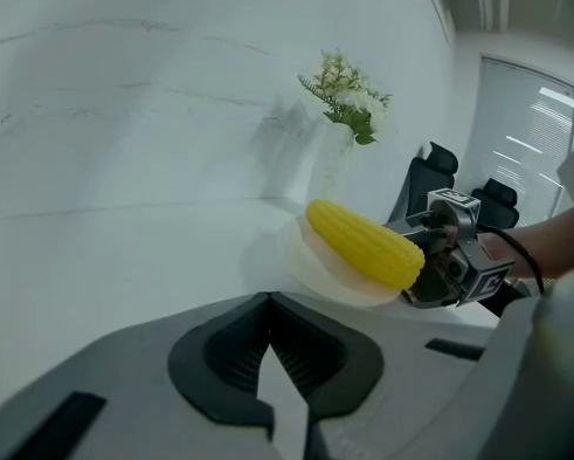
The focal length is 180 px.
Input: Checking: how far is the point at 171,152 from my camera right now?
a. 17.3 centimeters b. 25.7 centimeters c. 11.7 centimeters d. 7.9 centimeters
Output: b. 25.7 centimeters
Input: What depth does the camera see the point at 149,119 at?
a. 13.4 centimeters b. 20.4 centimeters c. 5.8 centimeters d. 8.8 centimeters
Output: b. 20.4 centimeters
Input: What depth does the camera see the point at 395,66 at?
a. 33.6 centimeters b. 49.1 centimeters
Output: b. 49.1 centimeters
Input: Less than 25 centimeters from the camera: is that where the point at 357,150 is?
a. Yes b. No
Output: b. No
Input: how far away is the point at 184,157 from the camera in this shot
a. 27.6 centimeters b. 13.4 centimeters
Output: a. 27.6 centimeters
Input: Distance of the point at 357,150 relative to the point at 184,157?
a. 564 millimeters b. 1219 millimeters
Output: a. 564 millimeters
